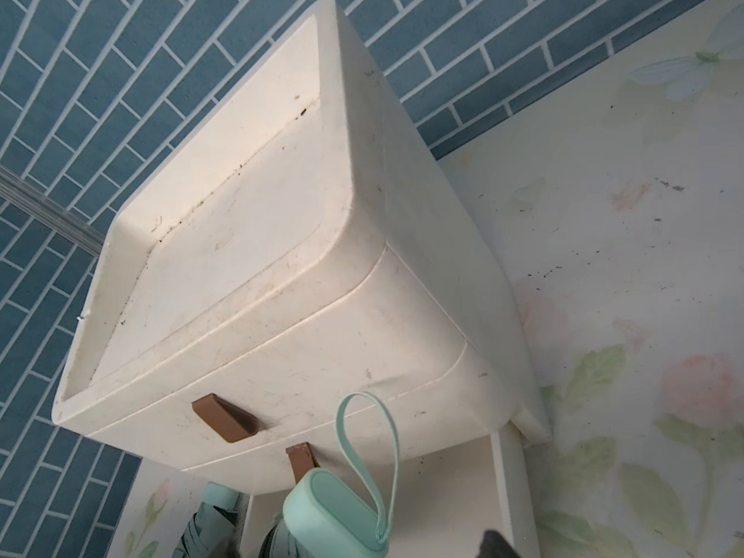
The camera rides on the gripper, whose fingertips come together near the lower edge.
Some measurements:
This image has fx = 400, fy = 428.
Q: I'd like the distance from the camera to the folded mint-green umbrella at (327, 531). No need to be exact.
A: 192 mm
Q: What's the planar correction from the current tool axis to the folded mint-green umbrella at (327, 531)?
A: 11 mm to the left; 82 mm down
